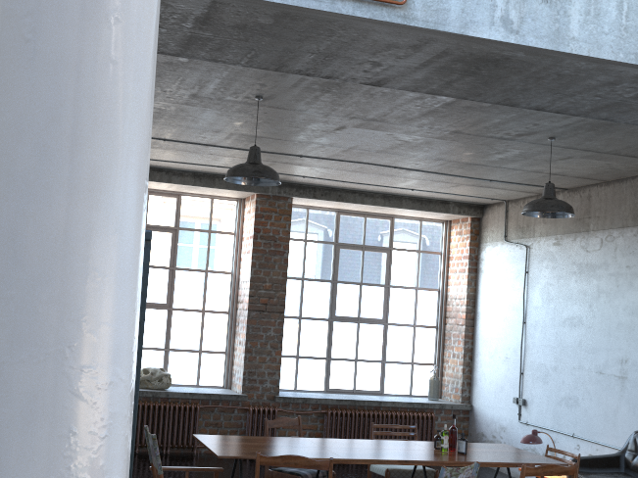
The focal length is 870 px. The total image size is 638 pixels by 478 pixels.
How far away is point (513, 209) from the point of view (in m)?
12.7

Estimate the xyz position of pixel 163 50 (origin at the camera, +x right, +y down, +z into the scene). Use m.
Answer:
(-0.86, -1.04, 4.77)

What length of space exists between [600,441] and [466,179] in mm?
3571

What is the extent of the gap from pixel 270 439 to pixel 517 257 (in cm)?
597

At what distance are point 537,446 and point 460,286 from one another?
2.98 m

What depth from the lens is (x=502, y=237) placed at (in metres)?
12.9

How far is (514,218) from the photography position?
41.6 feet

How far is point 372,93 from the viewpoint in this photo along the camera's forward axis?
7.28 meters

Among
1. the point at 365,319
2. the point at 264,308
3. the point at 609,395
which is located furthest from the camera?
the point at 365,319

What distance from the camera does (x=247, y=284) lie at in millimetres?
12518

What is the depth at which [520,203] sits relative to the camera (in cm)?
1256

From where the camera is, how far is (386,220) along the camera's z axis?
13978mm

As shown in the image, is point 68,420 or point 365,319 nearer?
point 68,420

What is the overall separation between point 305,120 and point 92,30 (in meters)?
7.78

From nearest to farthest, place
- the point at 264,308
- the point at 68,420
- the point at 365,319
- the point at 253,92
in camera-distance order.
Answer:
the point at 68,420
the point at 253,92
the point at 264,308
the point at 365,319

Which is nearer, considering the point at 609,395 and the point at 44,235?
the point at 44,235

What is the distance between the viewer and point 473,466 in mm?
6615

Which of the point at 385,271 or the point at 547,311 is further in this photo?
the point at 385,271

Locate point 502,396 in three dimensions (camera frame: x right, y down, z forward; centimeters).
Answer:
(261, 225, 1254)

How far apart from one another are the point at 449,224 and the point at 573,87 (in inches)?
363

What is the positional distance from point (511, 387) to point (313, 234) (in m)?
3.73

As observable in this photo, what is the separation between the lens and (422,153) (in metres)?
9.72

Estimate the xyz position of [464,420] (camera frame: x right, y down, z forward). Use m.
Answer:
(2.21, 2.77, 13.34)
